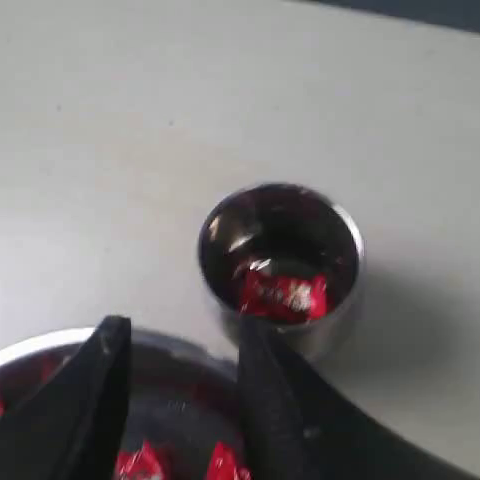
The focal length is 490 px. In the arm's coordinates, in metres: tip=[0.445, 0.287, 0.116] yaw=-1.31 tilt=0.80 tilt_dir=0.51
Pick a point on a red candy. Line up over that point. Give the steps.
Red candy: pixel (283, 296)
Going straight down, the gripper lands at: (250, 394)
Offset right in the image ≈ 0.019 m
Offset up in the image ≈ 0.040 m
Image right, in the arm's axes = (cos(yaw), sin(yaw)) = (cos(-1.31), sin(-1.31)) = (0.258, -0.966)
Image up, in the arm's axes = (-sin(yaw), cos(yaw)) = (0.966, 0.258)
Move = offset right × image right + offset up × image up = 0.019 × (0.258, -0.966) + 0.040 × (0.966, 0.258) = (0.044, -0.008) m
New position = tip + move = (0.445, 0.287) + (0.044, -0.008) = (0.489, 0.279) m
Distance to move = √(0.044² + (-0.008)²) = 0.045 m
Already lined up (within 0.02 m)? 0.045 ≥ 0.02, so no
